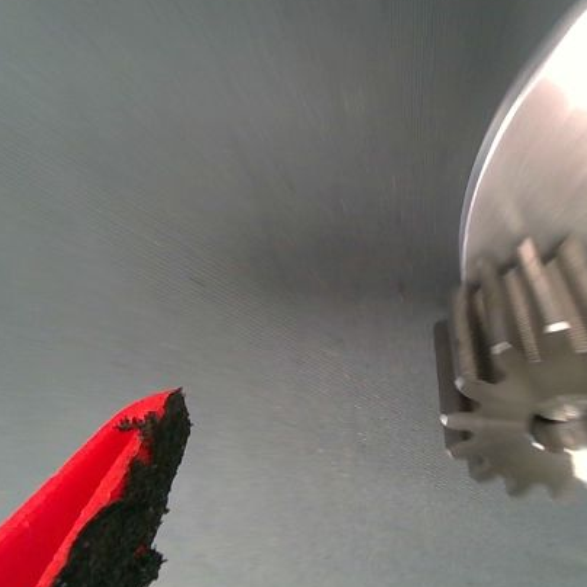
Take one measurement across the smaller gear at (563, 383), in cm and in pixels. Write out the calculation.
Physical span ≈ 5.2 cm
Opposite edges: (563, 243), (563, 494)
Span in the image = 494 − 243 = 251 px
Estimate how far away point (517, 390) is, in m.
0.10
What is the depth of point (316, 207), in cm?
12.6
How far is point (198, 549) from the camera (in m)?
0.20
